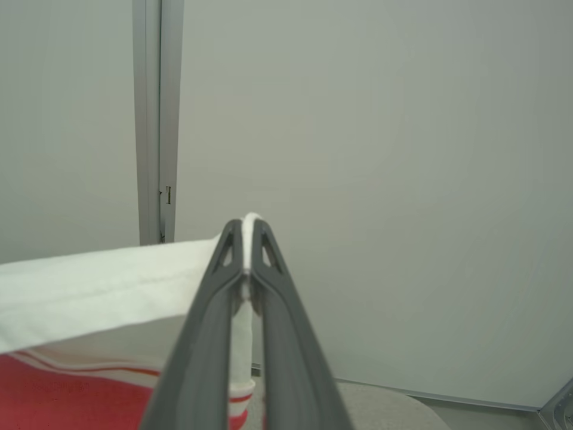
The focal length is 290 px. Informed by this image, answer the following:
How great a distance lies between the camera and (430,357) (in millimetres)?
719

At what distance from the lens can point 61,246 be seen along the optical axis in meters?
0.518

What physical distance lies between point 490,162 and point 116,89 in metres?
0.606

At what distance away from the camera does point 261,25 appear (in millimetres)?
395

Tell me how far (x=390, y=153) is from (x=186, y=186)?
342 millimetres

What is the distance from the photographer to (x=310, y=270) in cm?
58.8

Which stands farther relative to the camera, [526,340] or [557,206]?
[526,340]

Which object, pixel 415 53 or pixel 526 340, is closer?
pixel 415 53

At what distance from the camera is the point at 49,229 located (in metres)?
0.500

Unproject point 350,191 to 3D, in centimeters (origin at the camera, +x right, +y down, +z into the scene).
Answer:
(10.8, -4.1, 51.9)

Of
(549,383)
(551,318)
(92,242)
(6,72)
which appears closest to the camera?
(6,72)

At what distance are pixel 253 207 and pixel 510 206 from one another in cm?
45.4

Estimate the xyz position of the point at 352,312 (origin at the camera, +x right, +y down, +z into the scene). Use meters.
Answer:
(0.139, 0.207, 0.645)

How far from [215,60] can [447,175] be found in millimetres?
415

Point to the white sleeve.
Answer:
(49,292)

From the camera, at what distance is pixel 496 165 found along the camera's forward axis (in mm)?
516

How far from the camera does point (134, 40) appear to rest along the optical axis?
1.257 feet

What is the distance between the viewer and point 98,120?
0.427m
